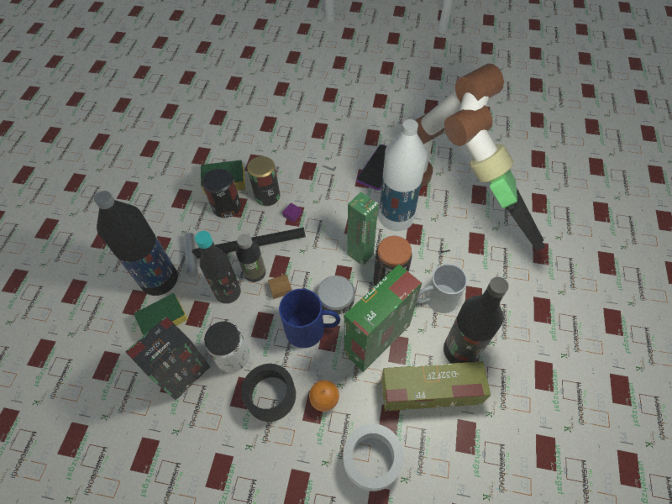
(1) Tell me how far it is between the bottle at (217,270) and the box at (169,358).
Solution: 7.8in
(2) Which is the more faraway one, the box at (169,358) or the spot at pixel (423,273)?
Solution: The spot at pixel (423,273)
(3) Estimate the camera's range to the jar at (227,346).
Solution: 36.6in
(4) Quick check: how far is the spot at pixel (423,273) from the jar at (227,346)?
Solution: 18.9in
(5) Find the depth of the bottle at (217,270).
Solution: 38.6in
(6) Is it the case that the spot at pixel (264,159) is closer to the camera than the spot at pixel (144,364)? Answer yes or no.
Solution: No
